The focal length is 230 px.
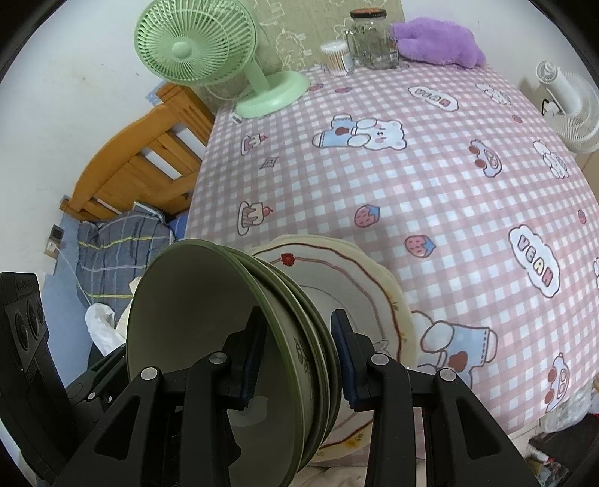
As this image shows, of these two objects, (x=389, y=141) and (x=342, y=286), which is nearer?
(x=342, y=286)

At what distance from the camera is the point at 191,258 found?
4.31 inches

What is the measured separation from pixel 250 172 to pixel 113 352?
299 mm

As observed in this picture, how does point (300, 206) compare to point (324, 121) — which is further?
point (324, 121)

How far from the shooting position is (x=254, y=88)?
384 mm

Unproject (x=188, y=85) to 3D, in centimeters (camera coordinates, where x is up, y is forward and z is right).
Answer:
(31.6, 30.4, -20.2)

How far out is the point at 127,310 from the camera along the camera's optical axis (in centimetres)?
63.3

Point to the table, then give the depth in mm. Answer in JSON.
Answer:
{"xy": [431, 175], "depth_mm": 232}

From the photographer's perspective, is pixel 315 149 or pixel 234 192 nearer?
pixel 315 149

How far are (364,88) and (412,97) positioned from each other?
93 mm

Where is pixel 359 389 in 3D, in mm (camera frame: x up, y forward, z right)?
(-45, 67, 21)

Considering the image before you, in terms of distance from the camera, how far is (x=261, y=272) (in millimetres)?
87

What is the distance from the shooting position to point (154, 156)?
0.62 meters

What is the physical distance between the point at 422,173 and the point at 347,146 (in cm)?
11.0

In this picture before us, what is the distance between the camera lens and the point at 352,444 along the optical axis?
0.439 feet

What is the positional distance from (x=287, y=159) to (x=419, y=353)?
30.0 cm

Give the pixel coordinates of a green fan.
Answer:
(209,53)

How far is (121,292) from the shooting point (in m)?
0.66

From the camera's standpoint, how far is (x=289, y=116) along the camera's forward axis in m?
0.36
